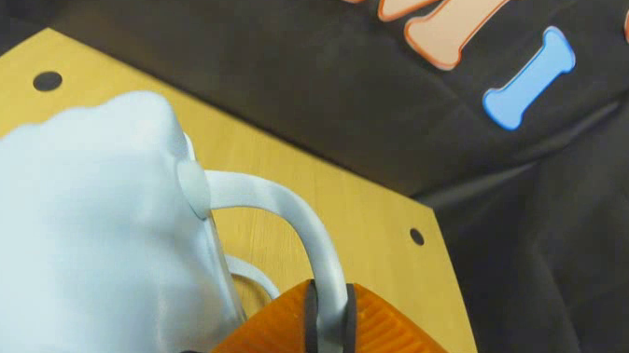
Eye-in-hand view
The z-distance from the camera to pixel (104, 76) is 398 mm.
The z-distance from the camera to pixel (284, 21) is 377 mm.
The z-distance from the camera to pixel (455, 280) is 643 mm.
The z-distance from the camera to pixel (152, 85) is 461 mm.
